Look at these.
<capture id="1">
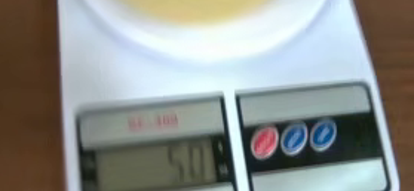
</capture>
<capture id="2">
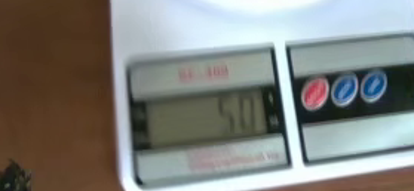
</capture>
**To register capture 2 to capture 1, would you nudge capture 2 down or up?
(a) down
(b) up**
a

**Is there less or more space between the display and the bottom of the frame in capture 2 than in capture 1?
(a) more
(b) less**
a

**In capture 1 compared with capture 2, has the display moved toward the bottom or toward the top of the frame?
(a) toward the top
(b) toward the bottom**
b

